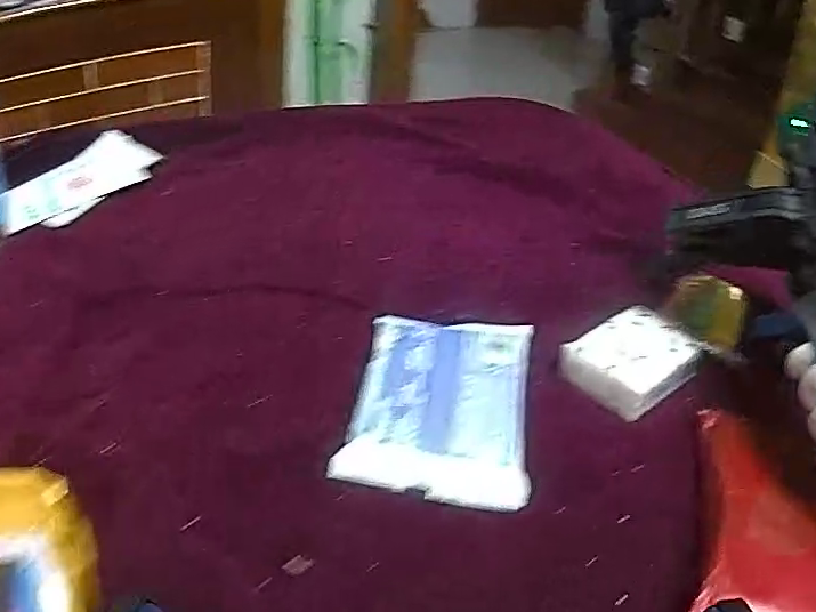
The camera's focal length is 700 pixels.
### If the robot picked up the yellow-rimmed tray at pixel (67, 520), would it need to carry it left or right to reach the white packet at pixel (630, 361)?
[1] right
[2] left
[1] right

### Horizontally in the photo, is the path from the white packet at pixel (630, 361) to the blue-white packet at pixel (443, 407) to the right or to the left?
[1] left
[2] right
[1] left

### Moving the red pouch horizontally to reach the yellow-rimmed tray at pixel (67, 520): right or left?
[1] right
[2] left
[2] left

